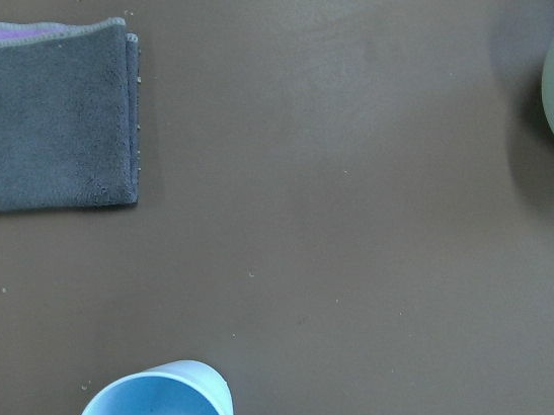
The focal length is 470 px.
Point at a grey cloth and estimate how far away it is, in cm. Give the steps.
Position in the image: (43, 135)
Endpoints: (36, 24), (48, 207)
Size in the image = sqrt((48 - 36)^2 + (207 - 24)^2) = 183 px
Actual size ≈ 12.9 cm
Depth = focal length * actual size / size in the image = 470 * 12.9 / 183 = 33.1 cm
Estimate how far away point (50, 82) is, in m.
0.314
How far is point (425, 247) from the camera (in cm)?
30.2
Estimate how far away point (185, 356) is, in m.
0.303
